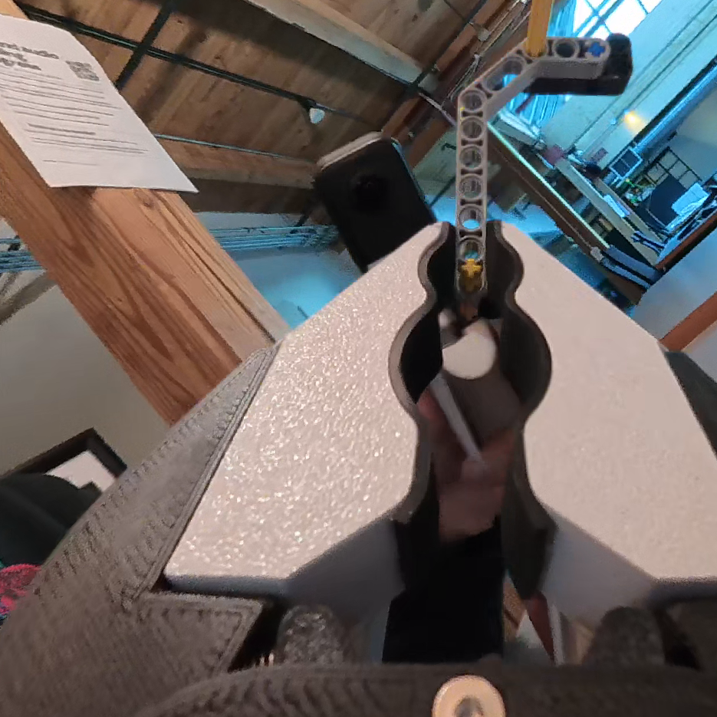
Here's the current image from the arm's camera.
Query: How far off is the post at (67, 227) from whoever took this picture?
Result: roughly 1032 mm
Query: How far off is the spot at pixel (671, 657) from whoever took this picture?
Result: roughly 60 mm
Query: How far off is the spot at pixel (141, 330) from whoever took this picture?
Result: roughly 1006 mm
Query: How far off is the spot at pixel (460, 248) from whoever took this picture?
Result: roughly 139 mm
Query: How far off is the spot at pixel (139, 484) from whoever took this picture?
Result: roughly 81 mm
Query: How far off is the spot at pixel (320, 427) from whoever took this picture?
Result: roughly 85 mm
